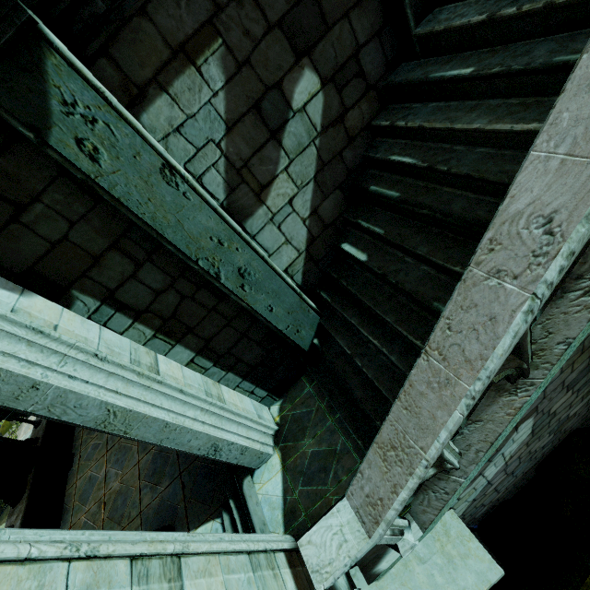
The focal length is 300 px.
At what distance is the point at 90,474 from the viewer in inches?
319

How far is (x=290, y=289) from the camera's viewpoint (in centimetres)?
391

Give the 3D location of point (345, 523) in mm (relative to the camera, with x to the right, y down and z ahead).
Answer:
(399, 1811, 2342)

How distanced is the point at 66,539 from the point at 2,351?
1409 millimetres

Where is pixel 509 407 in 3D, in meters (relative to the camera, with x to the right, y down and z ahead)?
(1.73, 0.91, 2.39)

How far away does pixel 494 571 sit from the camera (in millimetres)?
3459

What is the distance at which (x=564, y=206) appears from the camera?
127 cm

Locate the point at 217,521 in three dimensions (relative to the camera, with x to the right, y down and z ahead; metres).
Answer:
(-1.40, 4.08, 5.31)

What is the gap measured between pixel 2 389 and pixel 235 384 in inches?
111

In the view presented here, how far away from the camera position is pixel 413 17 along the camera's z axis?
2914 mm

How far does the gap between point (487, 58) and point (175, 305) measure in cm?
388

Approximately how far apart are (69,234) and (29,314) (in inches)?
31.5

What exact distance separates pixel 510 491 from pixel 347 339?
18.4 ft

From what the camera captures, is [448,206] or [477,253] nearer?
[477,253]

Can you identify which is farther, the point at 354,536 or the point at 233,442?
the point at 233,442

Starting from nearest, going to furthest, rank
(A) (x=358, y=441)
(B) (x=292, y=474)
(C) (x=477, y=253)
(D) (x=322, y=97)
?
(C) (x=477, y=253)
(D) (x=322, y=97)
(A) (x=358, y=441)
(B) (x=292, y=474)

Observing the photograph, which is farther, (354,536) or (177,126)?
(177,126)

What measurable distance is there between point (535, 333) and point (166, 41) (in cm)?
372

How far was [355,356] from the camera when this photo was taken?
12.3ft

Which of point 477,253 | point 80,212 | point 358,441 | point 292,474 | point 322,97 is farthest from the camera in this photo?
point 292,474

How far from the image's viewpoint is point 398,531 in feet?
9.70

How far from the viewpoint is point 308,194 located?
3.63 metres

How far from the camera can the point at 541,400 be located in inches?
133
